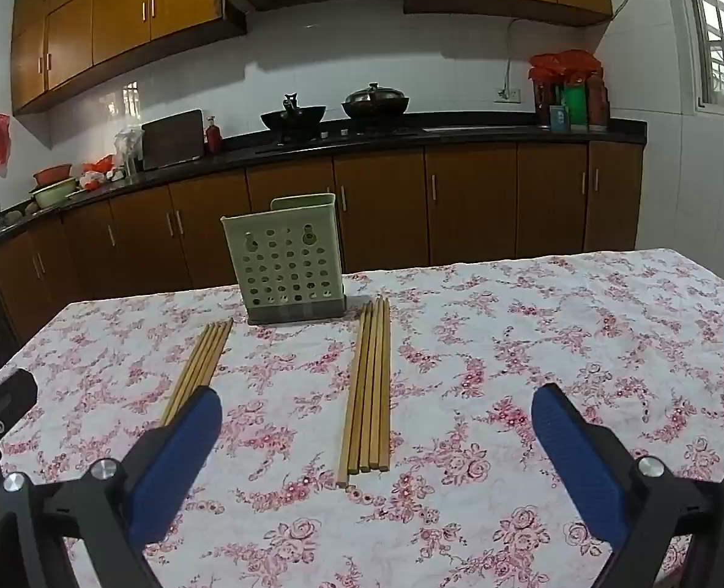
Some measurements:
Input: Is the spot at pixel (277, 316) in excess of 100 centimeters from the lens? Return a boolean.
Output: false
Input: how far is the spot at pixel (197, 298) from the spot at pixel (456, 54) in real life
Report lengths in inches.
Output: 75.5
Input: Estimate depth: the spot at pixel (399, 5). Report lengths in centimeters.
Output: 159.5
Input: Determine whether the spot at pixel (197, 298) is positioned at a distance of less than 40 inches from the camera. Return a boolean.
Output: true
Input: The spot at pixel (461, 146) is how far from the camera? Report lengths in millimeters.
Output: 1428
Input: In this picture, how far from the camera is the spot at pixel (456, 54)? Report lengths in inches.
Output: 67.4
